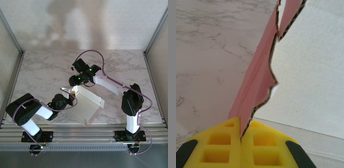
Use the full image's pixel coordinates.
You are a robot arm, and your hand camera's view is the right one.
Input: For a straight-on approach to the card at pixel (259, 78), what lateral and vertical repositioning does the gripper need first?
Output: right: 9 millimetres, up: 43 millimetres
